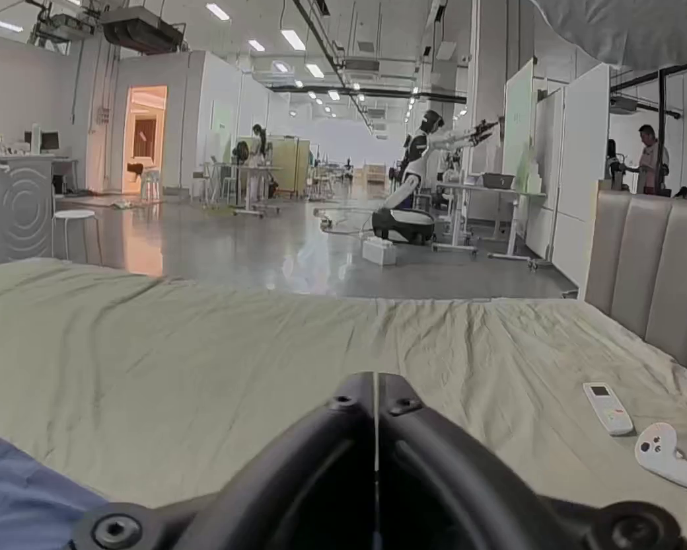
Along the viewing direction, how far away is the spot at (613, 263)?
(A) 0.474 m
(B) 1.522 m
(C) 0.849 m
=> (C)
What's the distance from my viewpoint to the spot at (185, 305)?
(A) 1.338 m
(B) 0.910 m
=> (B)
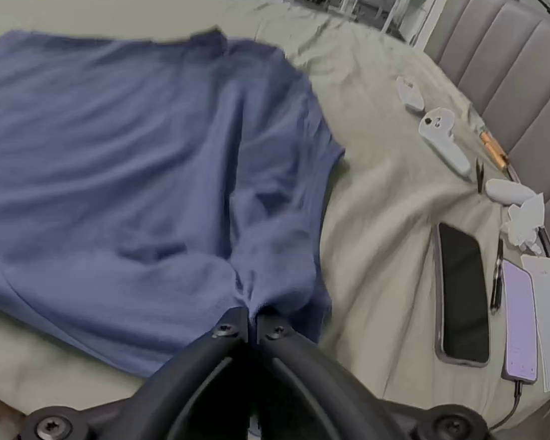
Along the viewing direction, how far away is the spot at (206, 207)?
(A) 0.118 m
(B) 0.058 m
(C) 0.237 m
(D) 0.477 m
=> (C)
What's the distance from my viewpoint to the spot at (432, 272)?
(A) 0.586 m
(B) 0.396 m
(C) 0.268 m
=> (C)
